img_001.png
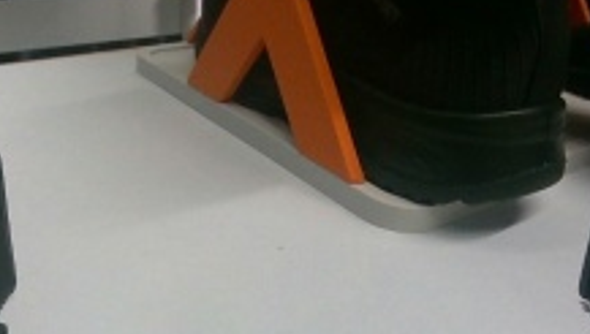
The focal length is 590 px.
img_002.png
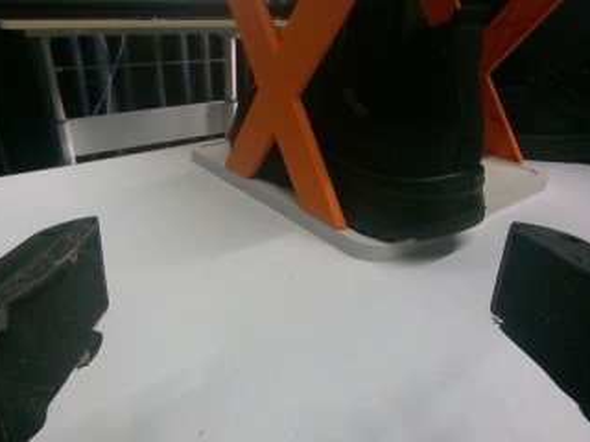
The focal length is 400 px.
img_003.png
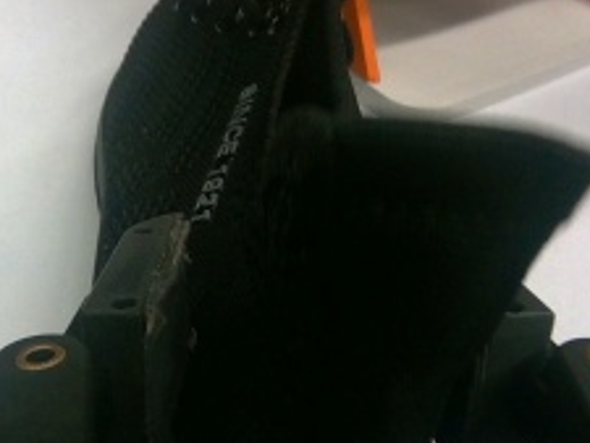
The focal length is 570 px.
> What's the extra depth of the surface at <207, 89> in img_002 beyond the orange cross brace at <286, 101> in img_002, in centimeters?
~191.4 cm
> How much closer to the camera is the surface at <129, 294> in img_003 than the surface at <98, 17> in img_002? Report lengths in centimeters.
117.9 cm
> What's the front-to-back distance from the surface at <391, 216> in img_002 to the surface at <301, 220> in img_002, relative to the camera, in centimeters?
~4.1 cm
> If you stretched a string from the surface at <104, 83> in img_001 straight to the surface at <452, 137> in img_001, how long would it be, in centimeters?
~24.0 cm
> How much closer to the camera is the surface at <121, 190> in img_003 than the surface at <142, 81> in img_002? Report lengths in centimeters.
179.7 cm
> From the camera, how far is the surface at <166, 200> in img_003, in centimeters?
~14.2 cm
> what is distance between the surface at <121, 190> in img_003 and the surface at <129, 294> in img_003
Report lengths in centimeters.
~9.2 cm
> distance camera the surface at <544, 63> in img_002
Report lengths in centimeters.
~123.8 cm
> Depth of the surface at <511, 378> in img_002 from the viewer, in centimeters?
~17.2 cm
